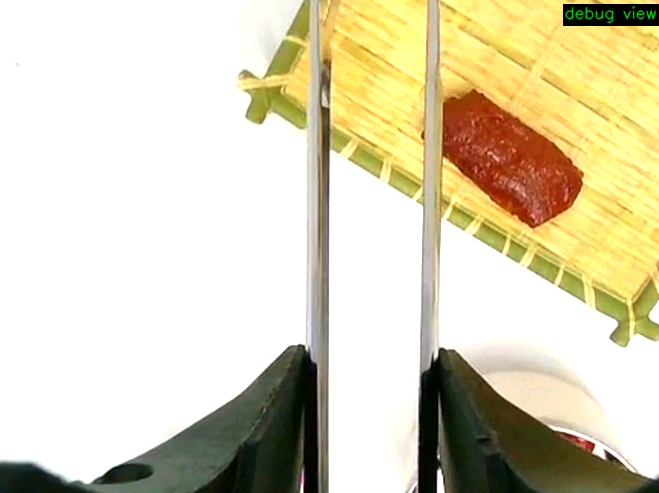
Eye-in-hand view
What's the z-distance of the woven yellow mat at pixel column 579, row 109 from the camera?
26.6 cm.
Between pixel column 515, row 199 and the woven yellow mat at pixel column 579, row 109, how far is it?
5.2 cm.
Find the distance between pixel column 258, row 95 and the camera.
26.8 cm.
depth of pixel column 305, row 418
12.8 cm.
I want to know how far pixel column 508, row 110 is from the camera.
27.2 cm.
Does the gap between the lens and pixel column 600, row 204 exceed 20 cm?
Yes.
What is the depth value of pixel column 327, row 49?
27.2 cm.
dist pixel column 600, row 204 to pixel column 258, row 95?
16.3 cm.
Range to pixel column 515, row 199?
26.4 cm.
